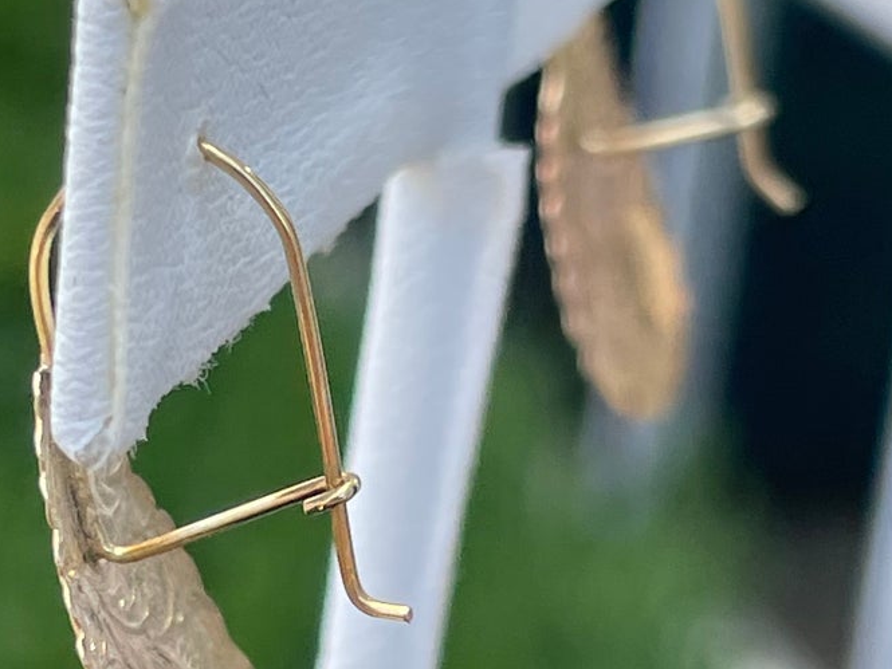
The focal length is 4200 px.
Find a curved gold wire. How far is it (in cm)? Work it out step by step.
Location: (317, 380)
Endpoints: (65, 193), (369, 617)
Apparent size = sqrt((369 - 65)**2 + (617 - 193)**2) = 522 px
Real size ~ 2.0 cm
Distance from the camera = focal length * real size / apparent size = 4200 * 2.0 / 522 = 16.1 cm
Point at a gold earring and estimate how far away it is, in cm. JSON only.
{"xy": [172, 612], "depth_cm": 16.3}
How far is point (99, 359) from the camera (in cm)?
15.6
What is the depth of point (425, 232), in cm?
18.7
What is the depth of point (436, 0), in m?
0.175
